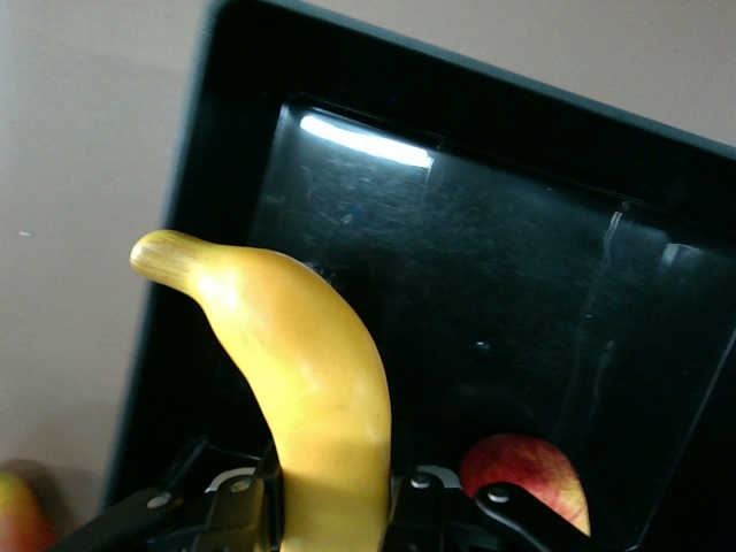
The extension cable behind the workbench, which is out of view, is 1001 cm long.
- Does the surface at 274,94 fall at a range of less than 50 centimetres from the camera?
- Yes.
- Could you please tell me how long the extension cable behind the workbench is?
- 1001 cm
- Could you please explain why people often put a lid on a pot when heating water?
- A lid traps heat, so the water boils faster and uses less energy.
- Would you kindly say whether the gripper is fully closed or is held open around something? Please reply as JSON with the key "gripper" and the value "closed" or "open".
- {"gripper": "open"}
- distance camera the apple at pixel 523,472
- 22.8 centimetres.
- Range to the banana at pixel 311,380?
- 12.8 centimetres.
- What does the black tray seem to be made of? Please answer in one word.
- Plastic
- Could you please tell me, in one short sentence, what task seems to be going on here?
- The robot seems to be moving fruit into or out of a container.
